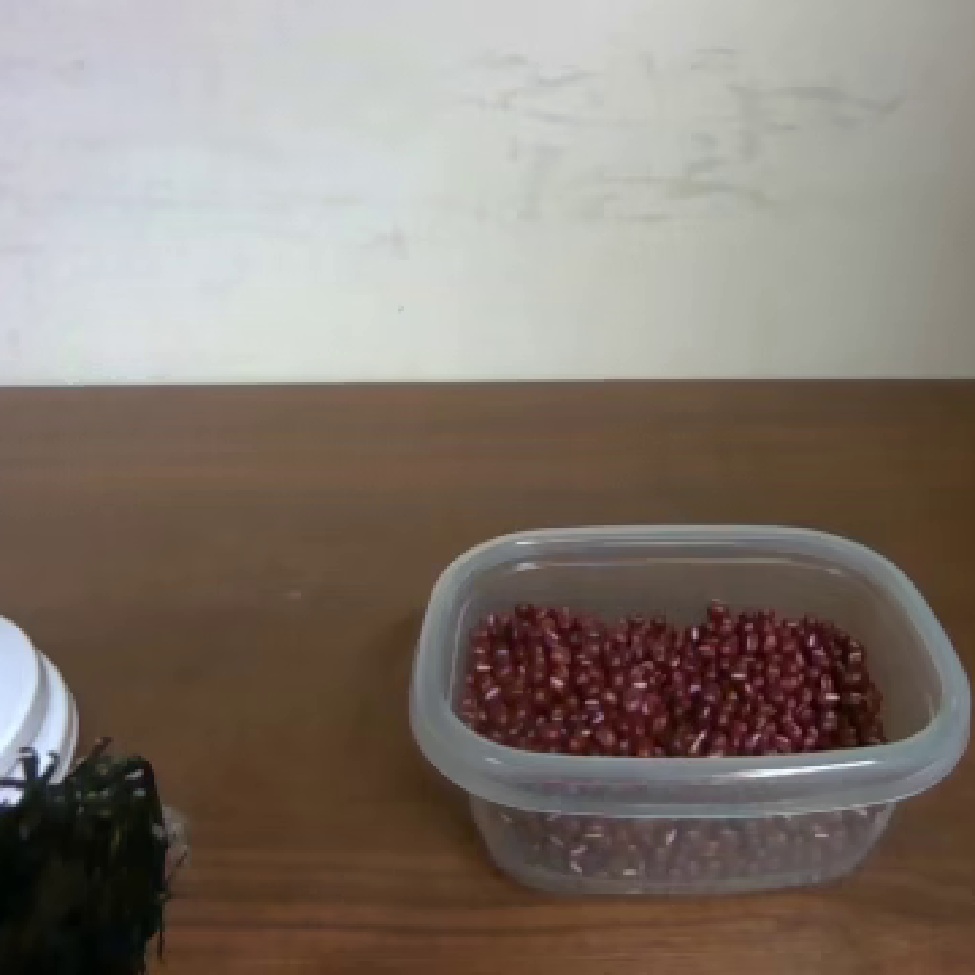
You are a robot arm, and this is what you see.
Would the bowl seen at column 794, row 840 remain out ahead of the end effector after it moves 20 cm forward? No.
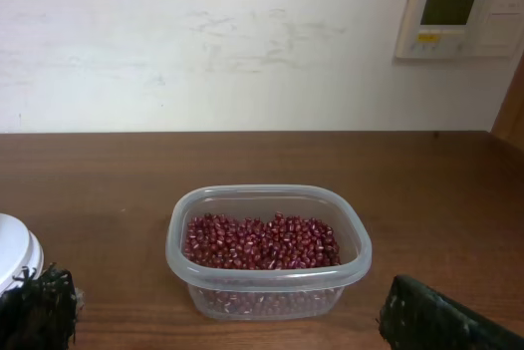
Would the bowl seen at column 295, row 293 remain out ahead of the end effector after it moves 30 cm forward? No.
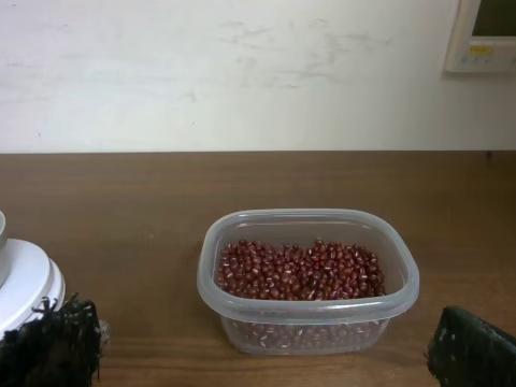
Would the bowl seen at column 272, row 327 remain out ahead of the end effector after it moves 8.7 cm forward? Yes.
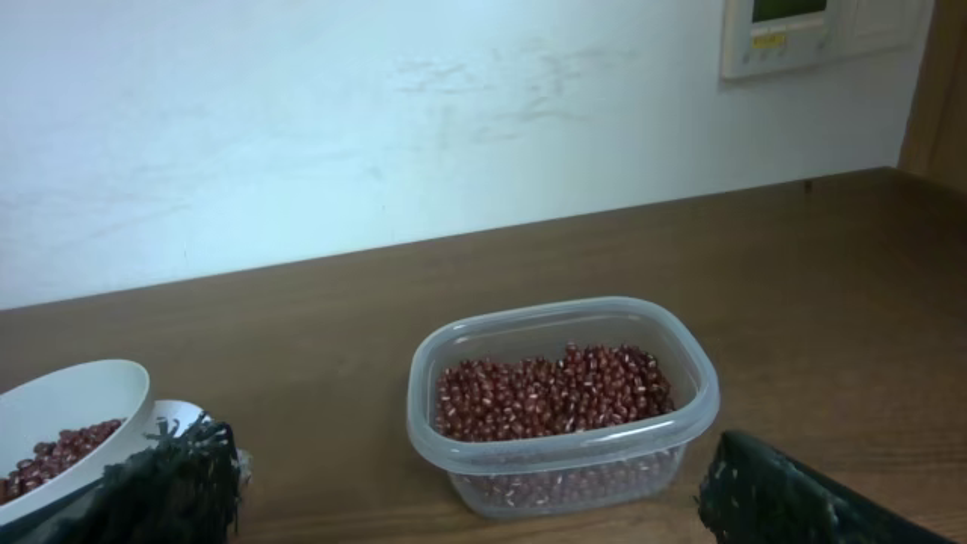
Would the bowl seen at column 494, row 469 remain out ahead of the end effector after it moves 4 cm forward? Yes.
